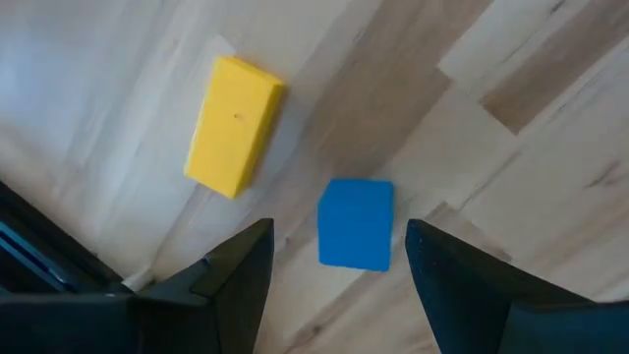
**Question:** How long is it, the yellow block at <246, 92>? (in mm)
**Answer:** 62mm

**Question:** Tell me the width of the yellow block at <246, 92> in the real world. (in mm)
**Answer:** 32mm

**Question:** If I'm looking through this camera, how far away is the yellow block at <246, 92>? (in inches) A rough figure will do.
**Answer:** 5in

